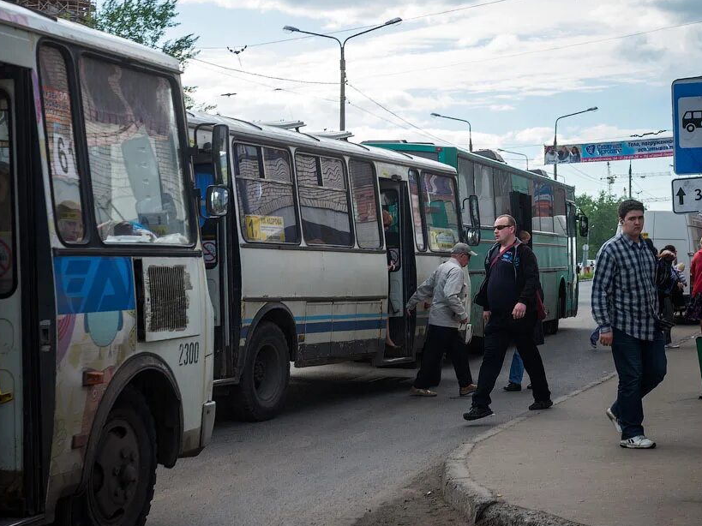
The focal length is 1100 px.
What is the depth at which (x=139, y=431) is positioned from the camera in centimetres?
613

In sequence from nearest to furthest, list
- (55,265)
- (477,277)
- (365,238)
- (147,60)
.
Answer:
(55,265) < (147,60) < (365,238) < (477,277)

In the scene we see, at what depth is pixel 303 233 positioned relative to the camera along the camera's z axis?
12122mm

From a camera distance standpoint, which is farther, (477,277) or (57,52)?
(477,277)

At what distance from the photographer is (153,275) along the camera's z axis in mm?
6199

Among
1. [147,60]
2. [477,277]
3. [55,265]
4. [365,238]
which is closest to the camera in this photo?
[55,265]

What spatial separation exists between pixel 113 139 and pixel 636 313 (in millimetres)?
4522

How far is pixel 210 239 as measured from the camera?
10.7 m

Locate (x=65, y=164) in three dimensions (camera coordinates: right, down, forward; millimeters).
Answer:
(-1419, -488, 5469)

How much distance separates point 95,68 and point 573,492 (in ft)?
12.8

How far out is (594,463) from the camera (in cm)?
810

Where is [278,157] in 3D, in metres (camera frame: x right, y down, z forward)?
(-0.78, -1.14, 11.83)

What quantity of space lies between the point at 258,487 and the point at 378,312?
5901 millimetres

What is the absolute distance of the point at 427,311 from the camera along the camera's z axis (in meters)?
15.0

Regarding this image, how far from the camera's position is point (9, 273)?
5147 mm

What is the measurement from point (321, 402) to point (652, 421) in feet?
14.0

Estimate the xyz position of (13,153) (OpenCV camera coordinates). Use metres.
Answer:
(-1.59, -0.52, 5.19)

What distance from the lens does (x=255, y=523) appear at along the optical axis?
22.6 feet

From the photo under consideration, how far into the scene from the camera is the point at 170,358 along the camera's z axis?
634 cm

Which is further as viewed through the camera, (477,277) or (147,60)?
(477,277)

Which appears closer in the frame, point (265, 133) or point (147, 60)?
point (147, 60)

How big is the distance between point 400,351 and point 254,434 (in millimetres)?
4102

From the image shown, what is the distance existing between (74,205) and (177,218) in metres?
1.20
